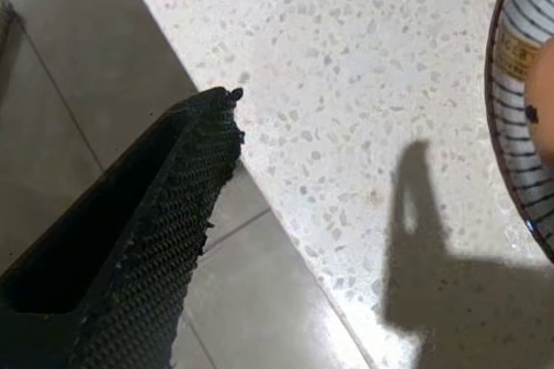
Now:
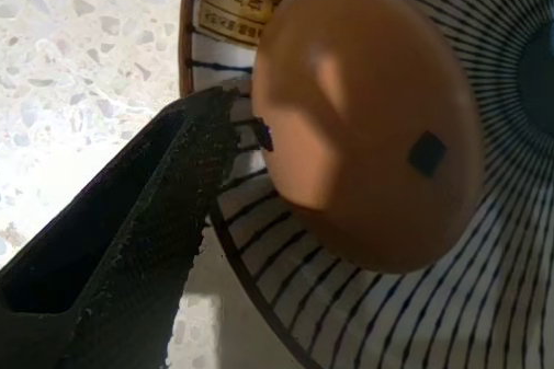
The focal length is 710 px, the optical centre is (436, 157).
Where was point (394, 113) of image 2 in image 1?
out of view
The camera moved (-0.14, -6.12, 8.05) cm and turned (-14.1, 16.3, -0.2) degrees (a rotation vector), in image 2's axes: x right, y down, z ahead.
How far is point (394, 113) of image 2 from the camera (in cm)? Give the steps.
Match in image 1: out of view, so can't triangulate
Estimated depth ≈ 11.8 cm
